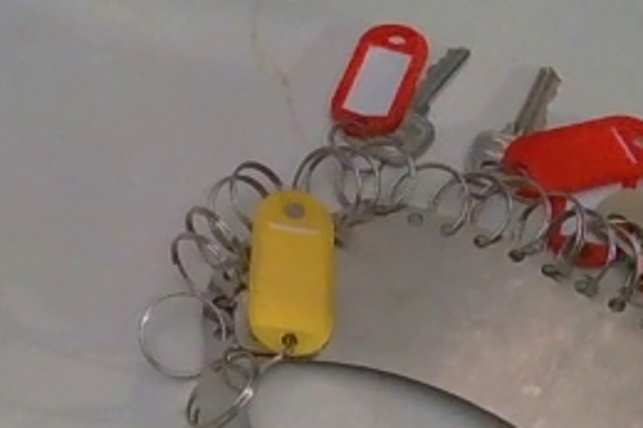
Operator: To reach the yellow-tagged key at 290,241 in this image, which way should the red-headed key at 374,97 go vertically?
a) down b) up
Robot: a
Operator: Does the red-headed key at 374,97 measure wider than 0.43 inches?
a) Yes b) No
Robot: a
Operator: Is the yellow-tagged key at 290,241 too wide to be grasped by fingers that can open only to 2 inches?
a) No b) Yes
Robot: a
